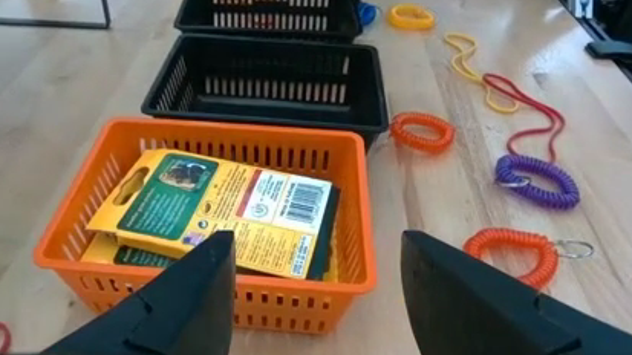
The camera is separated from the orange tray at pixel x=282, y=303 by 22.8 cm.
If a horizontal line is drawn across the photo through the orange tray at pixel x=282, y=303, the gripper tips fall above it.
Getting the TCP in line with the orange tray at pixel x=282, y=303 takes 0.5 cm left and 8.4 cm down.
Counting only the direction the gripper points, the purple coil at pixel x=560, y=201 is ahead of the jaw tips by 20.0 cm.
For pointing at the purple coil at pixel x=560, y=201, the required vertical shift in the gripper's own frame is down.
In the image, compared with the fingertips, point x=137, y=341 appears lower.
